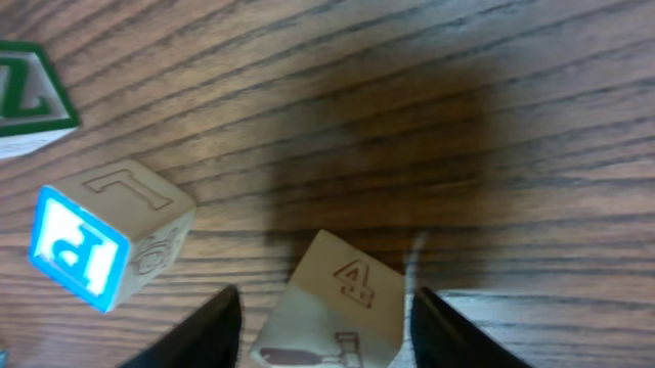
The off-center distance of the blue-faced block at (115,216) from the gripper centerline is 5.7 centimeters left.
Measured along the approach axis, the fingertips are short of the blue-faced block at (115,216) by 0.6 centimeters.
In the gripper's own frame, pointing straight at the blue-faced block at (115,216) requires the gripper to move up.
